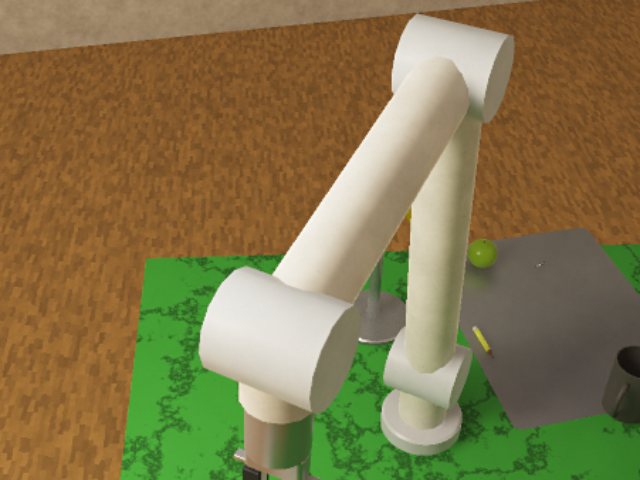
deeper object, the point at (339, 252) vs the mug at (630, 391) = The mug at (630, 391).
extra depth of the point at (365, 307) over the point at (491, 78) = 0.8 m.
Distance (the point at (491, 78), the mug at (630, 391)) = 0.7 m.
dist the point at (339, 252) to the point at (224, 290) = 0.1 m.
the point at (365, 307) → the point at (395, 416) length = 0.3 m.
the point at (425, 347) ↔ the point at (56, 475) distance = 1.3 m.
